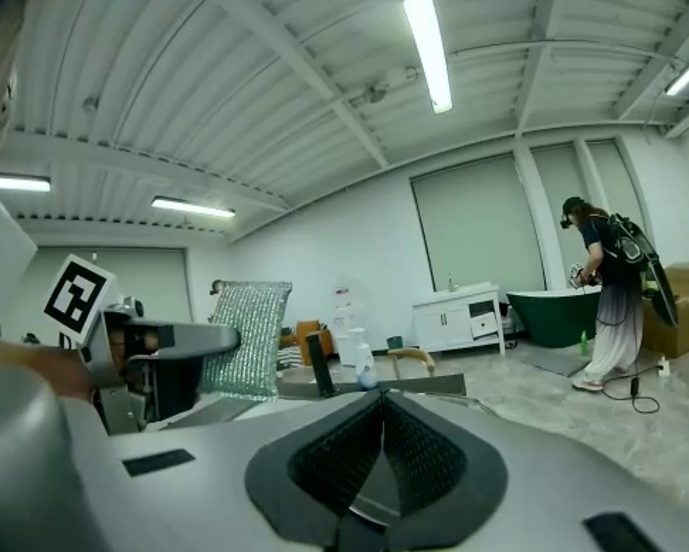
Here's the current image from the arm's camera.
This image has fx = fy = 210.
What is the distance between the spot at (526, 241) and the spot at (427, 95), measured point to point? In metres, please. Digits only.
2.234
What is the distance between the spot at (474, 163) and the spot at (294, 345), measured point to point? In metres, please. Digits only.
4.052
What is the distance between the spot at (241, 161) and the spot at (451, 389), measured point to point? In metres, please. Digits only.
3.125
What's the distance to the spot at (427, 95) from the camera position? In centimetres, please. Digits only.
178.8
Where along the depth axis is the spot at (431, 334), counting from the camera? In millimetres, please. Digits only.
2310
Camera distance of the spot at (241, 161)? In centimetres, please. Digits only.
250.1
